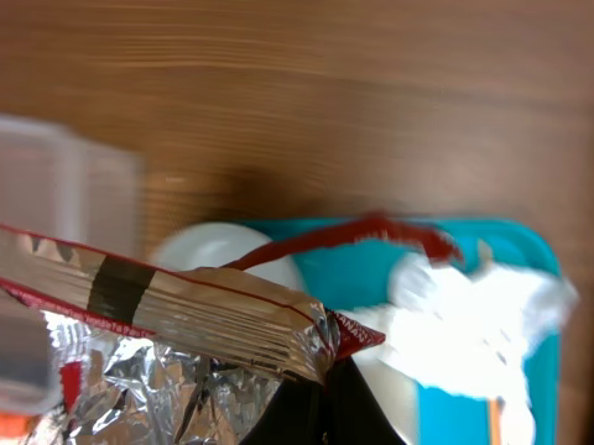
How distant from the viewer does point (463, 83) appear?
0.958ft

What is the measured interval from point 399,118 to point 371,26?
7.2 centimetres

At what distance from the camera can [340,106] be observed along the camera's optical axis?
0.310 metres

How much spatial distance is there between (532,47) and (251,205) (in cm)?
24.3

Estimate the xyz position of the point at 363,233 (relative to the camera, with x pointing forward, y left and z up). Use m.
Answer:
(0.313, -0.052, -0.008)

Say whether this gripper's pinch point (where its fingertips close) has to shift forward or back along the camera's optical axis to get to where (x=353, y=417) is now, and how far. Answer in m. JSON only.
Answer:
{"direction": "back", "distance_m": 0.034}

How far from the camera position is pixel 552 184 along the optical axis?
0.287 meters

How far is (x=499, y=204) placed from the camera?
29.5 cm

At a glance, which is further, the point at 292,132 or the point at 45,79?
the point at 45,79

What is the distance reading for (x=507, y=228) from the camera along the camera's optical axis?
285 millimetres

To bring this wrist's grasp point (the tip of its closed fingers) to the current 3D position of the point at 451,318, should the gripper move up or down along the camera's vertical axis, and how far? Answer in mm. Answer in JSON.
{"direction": "down", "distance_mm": 36}

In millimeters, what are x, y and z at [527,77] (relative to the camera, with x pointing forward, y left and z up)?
(283, -170, 107)

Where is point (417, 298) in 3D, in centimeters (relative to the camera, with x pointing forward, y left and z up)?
(29.3, -9.0, -5.7)

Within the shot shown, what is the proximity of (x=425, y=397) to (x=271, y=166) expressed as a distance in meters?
0.224

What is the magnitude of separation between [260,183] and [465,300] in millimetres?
181

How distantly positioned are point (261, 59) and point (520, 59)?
19.5 cm

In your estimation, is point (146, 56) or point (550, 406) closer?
point (550, 406)

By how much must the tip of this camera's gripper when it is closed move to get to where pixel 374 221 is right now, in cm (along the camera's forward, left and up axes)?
(21.7, -5.5, 3.4)

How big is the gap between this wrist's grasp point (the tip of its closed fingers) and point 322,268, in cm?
22.8

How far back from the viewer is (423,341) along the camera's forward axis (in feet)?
0.968

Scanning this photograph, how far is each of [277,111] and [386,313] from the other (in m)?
0.178

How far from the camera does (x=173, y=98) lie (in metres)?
0.332

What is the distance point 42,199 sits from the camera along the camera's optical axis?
35.3 cm

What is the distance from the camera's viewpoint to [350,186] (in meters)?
0.315

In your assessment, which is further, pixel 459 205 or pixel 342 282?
pixel 342 282
